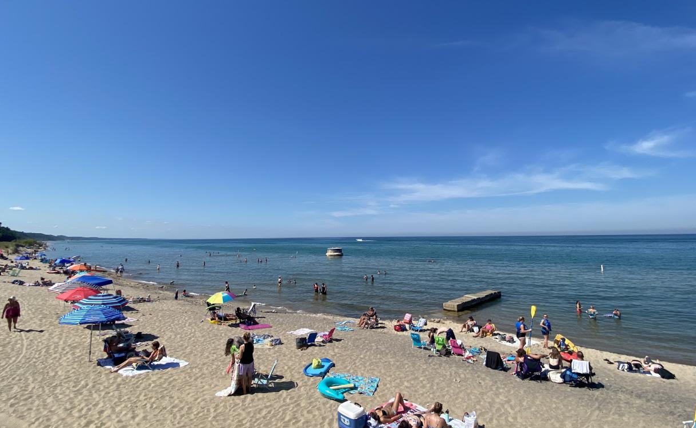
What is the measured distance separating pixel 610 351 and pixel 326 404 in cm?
1458

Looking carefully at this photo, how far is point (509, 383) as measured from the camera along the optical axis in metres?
10.6

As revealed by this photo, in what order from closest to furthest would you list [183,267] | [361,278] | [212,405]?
[212,405], [361,278], [183,267]

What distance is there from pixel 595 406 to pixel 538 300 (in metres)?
19.7

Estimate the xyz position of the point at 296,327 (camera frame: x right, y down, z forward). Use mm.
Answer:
(-2784, 6108, 17585)

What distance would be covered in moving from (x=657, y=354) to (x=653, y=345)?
1.53 meters

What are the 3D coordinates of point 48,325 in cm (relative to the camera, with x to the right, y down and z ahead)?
(-1335, 499, 1454)

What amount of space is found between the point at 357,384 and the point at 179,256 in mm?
80661

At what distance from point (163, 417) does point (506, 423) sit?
8.00 m

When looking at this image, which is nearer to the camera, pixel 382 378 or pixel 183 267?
pixel 382 378

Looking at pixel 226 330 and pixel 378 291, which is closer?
pixel 226 330

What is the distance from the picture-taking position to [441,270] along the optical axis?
157 feet

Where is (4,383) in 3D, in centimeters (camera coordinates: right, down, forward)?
(-934, 464, 888)

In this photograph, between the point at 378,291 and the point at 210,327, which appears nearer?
the point at 210,327

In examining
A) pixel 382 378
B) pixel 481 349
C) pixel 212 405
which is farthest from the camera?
pixel 481 349

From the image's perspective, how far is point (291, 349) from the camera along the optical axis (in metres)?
13.2

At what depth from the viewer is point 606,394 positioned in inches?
400

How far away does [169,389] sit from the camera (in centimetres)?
892

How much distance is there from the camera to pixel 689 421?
26.4ft

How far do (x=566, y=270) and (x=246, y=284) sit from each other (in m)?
42.5

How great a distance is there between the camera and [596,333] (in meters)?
18.2

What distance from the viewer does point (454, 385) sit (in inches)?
400

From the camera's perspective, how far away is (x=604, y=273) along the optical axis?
1660 inches
